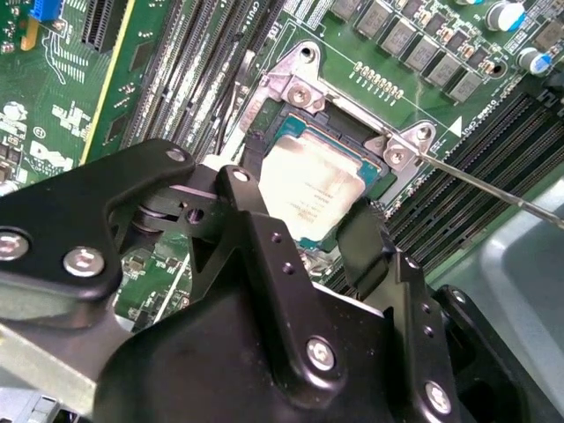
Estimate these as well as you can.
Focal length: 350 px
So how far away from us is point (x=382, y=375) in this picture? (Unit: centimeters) ~7.5 centimeters
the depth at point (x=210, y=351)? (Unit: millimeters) ~60 millimeters
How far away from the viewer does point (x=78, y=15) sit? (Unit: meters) ~0.124 meters
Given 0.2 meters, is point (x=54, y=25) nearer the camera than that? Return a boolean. True
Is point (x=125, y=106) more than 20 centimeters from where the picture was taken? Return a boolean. False
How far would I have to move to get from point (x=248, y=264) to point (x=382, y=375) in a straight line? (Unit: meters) ~0.038 meters
